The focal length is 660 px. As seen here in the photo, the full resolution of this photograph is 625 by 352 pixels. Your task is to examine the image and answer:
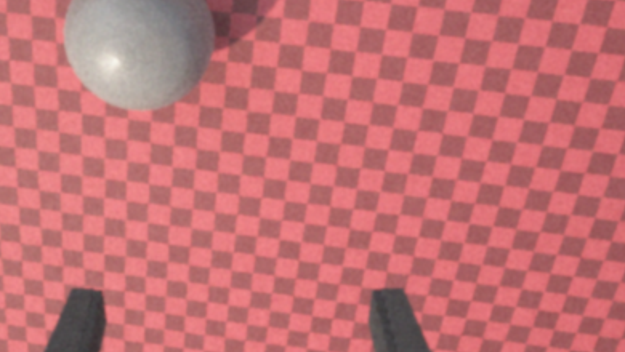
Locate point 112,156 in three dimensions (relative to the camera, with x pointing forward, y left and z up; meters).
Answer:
(0.300, 0.093, 0.009)

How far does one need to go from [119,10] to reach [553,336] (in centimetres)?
26.1

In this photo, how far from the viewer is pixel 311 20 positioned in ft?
0.892

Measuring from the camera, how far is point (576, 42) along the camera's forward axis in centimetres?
27.7

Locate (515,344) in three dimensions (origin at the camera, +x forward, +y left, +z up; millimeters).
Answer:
(348, -100, -84)

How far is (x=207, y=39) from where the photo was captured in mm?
238

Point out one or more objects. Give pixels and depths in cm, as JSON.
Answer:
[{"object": "ball", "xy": [138, 34], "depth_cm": 21.8}]

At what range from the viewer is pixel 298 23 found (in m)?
0.272

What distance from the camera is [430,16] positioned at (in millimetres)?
272

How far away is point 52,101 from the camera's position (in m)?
0.287

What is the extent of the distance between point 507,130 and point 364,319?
11.8 cm

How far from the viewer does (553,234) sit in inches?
12.55

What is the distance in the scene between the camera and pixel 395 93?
0.287 meters
